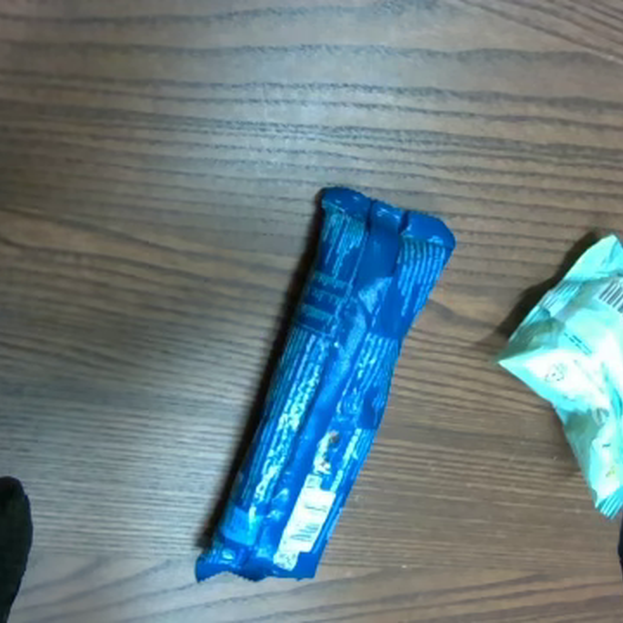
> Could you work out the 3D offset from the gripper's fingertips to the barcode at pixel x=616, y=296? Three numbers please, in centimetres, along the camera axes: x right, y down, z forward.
(14.6, -4.1, 17.6)
